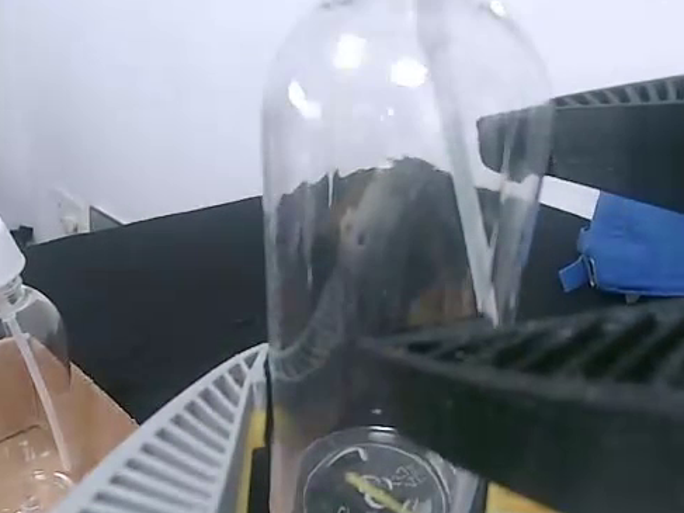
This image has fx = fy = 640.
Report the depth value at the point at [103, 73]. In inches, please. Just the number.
51.6
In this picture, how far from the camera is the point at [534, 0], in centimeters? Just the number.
69.7
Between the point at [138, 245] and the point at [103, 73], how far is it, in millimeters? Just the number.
937
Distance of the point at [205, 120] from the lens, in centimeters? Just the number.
113.9
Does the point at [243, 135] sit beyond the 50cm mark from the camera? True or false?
True
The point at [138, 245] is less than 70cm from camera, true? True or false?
True
